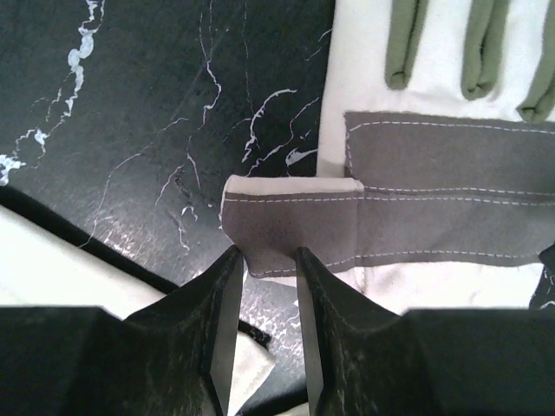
Q: How far does the spot at pixel <184, 52> sit from the spot at pixel <528, 48>?
a) 15.2cm b) 7.2cm
A: a
Q: What is the distance between the camera and the spot at pixel <528, 48>?
a) 27.3cm b) 15.0cm
A: b
Q: Measure the straight-line distance from the spot at pixel <81, 248> to the spot at pixel <336, 196>.
a) 12.5cm b) 6.2cm
A: a
Q: How far is the spot at pixel <81, 248> from where the picture was taken?
a) 16.5cm b) 8.1cm
A: a
